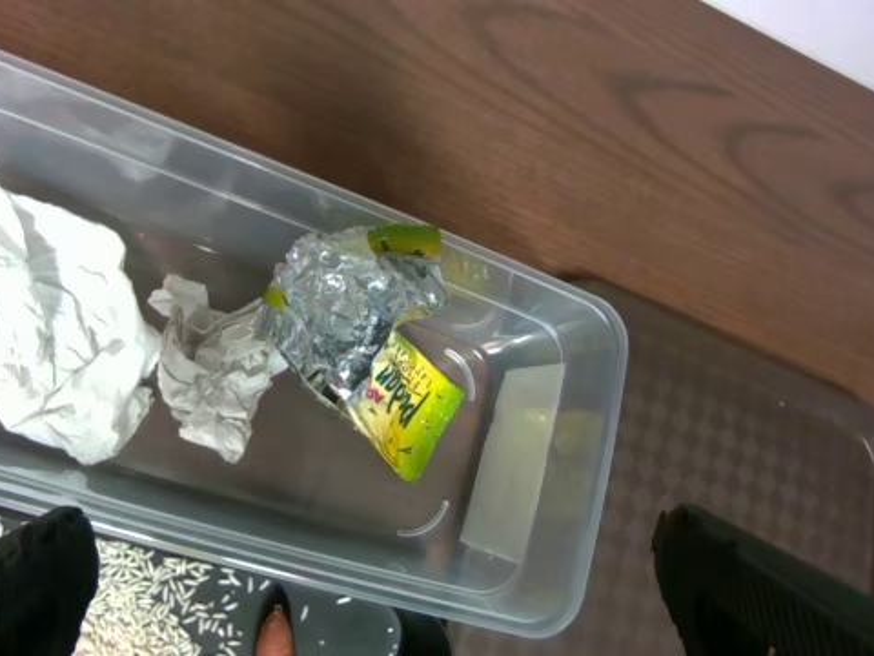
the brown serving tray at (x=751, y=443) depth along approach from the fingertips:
9.1 inches
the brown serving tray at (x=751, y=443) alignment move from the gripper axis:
right by 9.4 inches / down by 6.1 inches
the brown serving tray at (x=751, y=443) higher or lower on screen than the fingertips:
higher
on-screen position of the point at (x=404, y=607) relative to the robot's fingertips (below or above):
below
